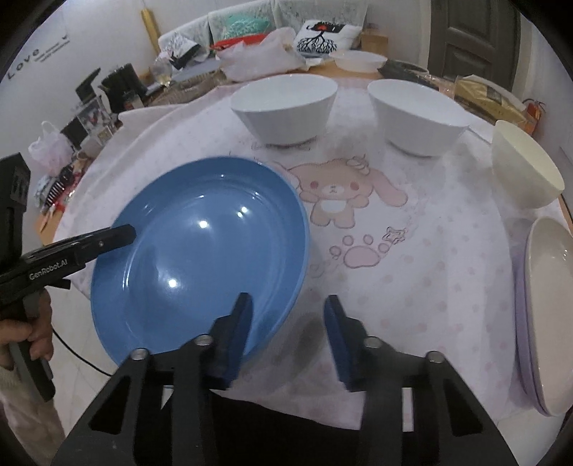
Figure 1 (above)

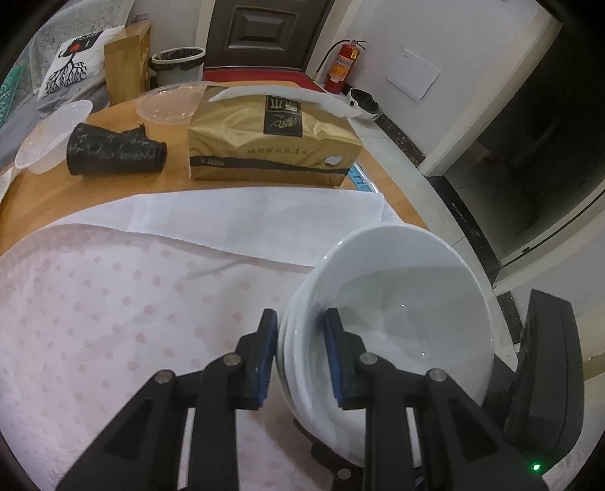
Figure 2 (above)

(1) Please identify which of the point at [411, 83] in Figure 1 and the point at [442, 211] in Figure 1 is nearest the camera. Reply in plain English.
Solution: The point at [442, 211] in Figure 1 is nearer the lens.
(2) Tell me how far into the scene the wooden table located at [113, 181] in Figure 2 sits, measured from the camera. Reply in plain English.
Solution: I'd estimate 168 mm.
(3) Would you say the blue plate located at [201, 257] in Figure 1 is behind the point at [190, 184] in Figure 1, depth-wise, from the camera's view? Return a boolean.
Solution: False
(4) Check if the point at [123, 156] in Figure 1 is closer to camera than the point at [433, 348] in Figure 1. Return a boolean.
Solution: False
